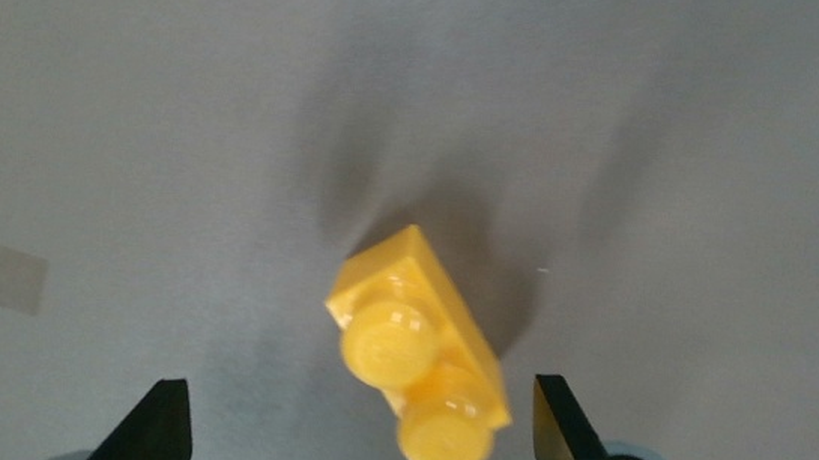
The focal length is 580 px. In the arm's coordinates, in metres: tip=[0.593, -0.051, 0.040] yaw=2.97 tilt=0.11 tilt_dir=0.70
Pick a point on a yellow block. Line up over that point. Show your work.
Yellow block: pixel (418, 367)
Going straight down, the gripper lands at: (364, 389)
Error right in the image ≈ 0.016 m
Error up in the image ≈ 0.007 m
Image right, in the arm's axes = (cos(yaw), sin(yaw)) = (cos(2.97), sin(2.97)) = (-0.985, 0.171)
Image up, in the arm's axes = (-sin(yaw), cos(yaw)) = (-0.171, -0.985)
Move = error right * image right + error up * image up = 0.016 * (-0.985, 0.171) + 0.007 * (-0.171, -0.985) = (-0.017, -0.004) m
Goal = tip + move = (0.593, -0.051) + (-0.017, -0.004) = (0.576, -0.055) m
Distance to move = sqrt((-0.017)^2 + (-0.004)^2) = 0.017 m
Lined up before the move (within 0.02 m)? 0.017 < 0.02, so yes
